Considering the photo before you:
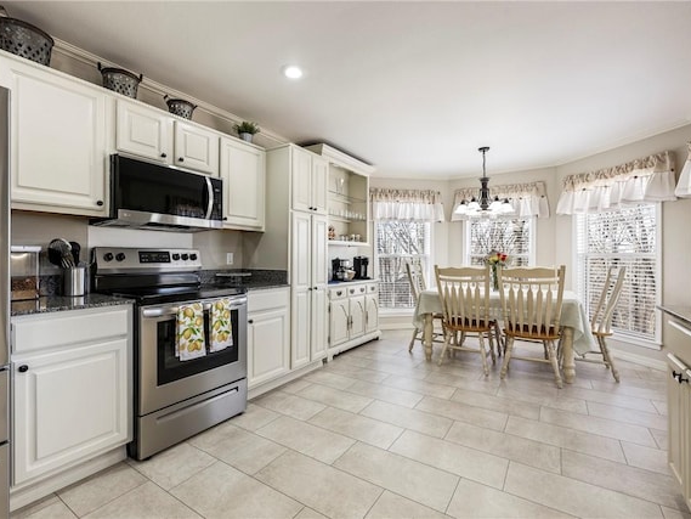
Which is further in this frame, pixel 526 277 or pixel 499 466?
pixel 526 277

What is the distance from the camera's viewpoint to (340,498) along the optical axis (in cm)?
170

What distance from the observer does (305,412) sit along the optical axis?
2.63m

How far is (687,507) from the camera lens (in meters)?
1.61

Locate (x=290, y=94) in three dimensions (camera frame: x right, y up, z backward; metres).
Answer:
(-0.46, 1.38, -2.89)

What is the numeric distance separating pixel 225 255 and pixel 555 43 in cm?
300

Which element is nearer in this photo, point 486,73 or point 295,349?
point 486,73

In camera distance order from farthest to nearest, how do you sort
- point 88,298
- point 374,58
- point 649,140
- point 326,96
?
point 649,140 > point 326,96 > point 374,58 > point 88,298

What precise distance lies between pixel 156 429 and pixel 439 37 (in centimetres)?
292

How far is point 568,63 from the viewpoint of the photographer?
2443mm

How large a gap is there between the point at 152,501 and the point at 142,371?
66 centimetres

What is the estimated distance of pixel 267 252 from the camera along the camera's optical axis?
11.0 feet

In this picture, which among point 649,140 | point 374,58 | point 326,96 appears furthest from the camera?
point 649,140

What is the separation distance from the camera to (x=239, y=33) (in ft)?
6.90

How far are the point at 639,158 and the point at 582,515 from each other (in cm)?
392

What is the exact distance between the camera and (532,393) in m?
3.05

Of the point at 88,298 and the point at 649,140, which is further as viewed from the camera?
the point at 649,140

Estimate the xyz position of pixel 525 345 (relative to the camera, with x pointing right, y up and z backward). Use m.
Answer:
(2.35, -1.14, -4.64)

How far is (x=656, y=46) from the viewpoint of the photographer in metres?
2.27

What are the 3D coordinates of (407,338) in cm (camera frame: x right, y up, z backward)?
(87, -113, -499)

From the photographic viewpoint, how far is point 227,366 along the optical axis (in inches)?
97.5

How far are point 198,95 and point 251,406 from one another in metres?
2.61

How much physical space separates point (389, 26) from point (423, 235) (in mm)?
3965
